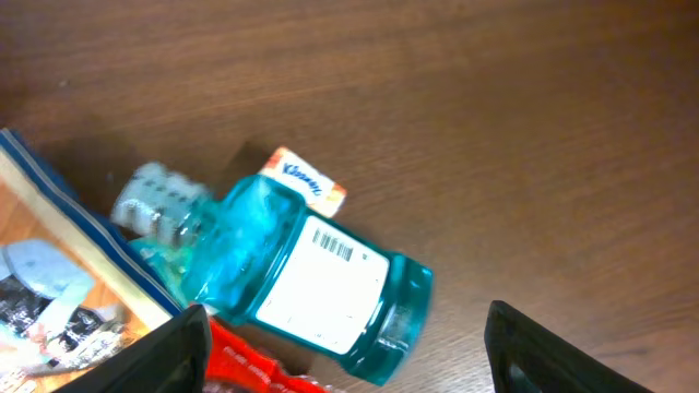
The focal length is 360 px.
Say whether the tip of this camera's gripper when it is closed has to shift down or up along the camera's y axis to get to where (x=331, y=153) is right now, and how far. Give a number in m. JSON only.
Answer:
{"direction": "up", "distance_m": 0.066}

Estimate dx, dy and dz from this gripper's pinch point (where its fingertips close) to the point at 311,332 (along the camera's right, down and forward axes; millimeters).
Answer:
(-20, 38, 92)

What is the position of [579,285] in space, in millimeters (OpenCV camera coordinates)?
(185, 71, 284)

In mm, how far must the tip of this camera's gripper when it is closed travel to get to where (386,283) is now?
109

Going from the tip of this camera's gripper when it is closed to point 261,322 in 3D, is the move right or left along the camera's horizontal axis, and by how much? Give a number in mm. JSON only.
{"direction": "left", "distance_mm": 45}

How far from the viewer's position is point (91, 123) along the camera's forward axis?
8.97 inches

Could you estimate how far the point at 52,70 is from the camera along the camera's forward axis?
0.23 meters

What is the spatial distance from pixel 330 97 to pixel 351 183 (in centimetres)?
7.0

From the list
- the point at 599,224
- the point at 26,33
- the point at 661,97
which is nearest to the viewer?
the point at 26,33

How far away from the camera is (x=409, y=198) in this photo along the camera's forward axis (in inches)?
10.54

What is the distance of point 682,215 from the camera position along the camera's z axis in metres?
0.33

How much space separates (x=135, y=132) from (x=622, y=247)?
1.291 feet

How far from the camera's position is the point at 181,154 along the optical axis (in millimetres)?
237

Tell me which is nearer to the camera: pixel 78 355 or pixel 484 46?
pixel 78 355

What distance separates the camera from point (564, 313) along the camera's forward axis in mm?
274

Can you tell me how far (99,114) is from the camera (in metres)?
0.23

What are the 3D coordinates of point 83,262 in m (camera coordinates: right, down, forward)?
(-0.127, 0.031, 0.166)

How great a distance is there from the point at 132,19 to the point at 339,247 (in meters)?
0.22

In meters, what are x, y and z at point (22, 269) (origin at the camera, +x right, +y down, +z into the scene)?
(-0.150, 0.033, 0.160)

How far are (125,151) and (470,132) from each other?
0.26 metres

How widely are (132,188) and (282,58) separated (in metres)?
0.15

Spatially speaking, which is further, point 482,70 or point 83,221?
point 482,70

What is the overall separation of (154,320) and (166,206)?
0.06 meters

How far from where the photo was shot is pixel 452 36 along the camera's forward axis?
1.042 ft

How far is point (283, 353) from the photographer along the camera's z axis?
0.22m

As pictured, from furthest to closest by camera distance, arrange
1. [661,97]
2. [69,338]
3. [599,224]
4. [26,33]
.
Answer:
1. [661,97]
2. [599,224]
3. [26,33]
4. [69,338]

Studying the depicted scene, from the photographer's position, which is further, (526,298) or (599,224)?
(599,224)
